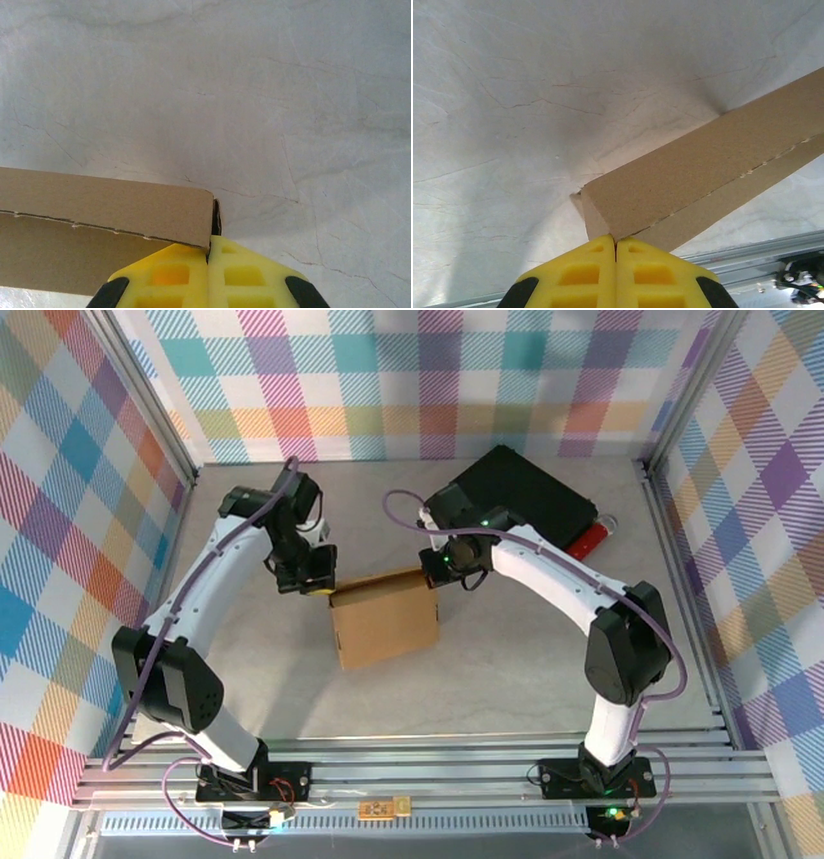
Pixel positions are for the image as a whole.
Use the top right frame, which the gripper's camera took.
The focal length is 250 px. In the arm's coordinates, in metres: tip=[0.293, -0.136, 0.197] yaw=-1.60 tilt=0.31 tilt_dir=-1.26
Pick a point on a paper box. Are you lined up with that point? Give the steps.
Paper box: pixel (701, 172)
Spot straight below the gripper: (563, 131)
Error right in the image ≈ 0.052 m
Error up in the image ≈ 0.014 m (measured in the arm's xy plane; from this camera angle, the point appears below the landing spot)
Image right, in the arm's axes = (cos(yaw), sin(yaw)) = (cos(-1.60), sin(-1.60)) = (-0.029, -1.000)
Image up, in the arm's axes = (-sin(yaw), cos(yaw)) = (1.000, -0.029)
Move = error right × image right + error up × image up = 0.052 × (-0.029, -1.000) + 0.014 × (1.000, -0.029) = (0.012, -0.052) m
Target = tip + move = (0.293, -0.136) + (0.012, -0.052) = (0.305, -0.188) m
Length of the move = √(0.012² + (-0.052)²) = 0.053 m
Lined up (within 0.02 m)? 0.053 ≥ 0.02, so no
